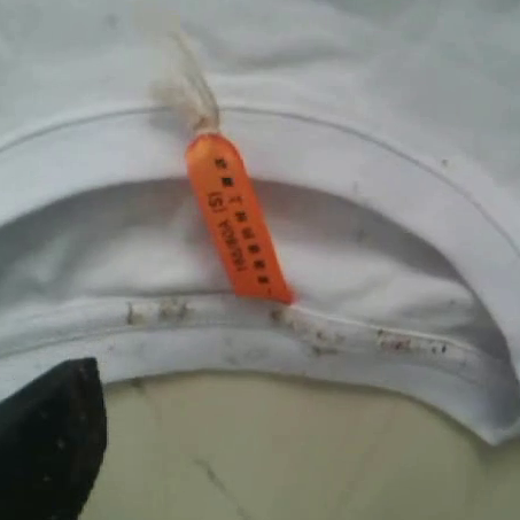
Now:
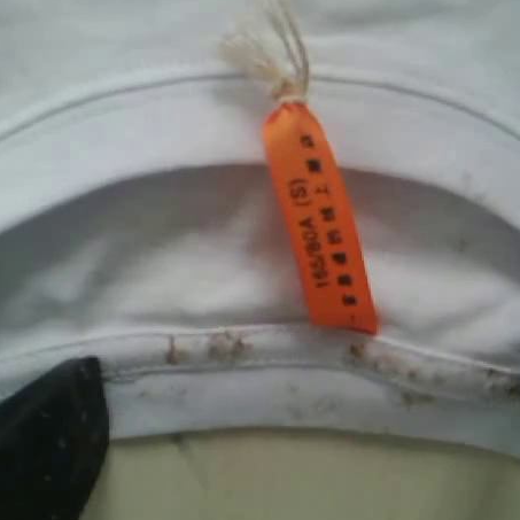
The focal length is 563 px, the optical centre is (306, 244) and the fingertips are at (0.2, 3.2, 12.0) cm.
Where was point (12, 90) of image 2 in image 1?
out of view
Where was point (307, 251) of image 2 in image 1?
[226, 245]
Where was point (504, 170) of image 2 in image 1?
[387, 179]
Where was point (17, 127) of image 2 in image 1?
out of view
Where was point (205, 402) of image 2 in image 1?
[159, 353]
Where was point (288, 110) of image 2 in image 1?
[204, 141]
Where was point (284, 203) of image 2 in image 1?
[204, 210]
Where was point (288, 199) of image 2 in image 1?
[208, 207]
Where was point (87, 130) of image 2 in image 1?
[49, 153]
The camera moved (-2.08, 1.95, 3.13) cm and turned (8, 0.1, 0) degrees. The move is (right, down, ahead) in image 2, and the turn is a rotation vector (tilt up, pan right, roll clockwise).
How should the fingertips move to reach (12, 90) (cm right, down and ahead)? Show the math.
Same point in image 1: out of view, so can't triangulate
Depth ≈ 11.2 cm
Right of the camera = (x - centre x) * depth / focal length = (12 - 306) * 11.2 / 563 = -5.8 cm
Down from the camera = (y - centre y) * depth / focal length = (90 - 244) * 11.2 / 563 = -3.1 cm
Offset = (right, down, depth) - fingertips = (-5.8, -3.1, 11.2) - (0.2, 3.2, 12.0) = (-6.0, -6.3, -0.8) cm
Between the fingers? no
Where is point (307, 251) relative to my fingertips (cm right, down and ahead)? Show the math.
Same point in image 1: (226, 245)
Lens distortion: small
With the camera's turn undone = (226, 245) rotated by (-8, -0.1, 0) degrees = (224, 324)
Shift in x = 224 - 307 = -83 px
Pixels from centre = 224 - 306 = -82 px
Depth = (focal length * move right - pixels from centre * move ahead) / shift = (563 * (-2.08) - (-82) * 3.13) / (-83) = (-1171.04 - (-256.66)) / (-83) = -914.38 / (-83) = 11.0 cm
Right of the camera = (x - centre x) * depth / focal length = (307 - 306) * 11.0 / 563 = 0.0 cm
Down from the camera = (y - centre y) * depth / focal length = (251 - 244) * 11.0 / 563 = 0.1 cm
Offset = (right, down, depth) - fingertips = (0.0, 0.1, 11.0) - (0.2, 3.2, 12.0) = (-0.2, -3.1, -1.0) cm
Between the fingers? no
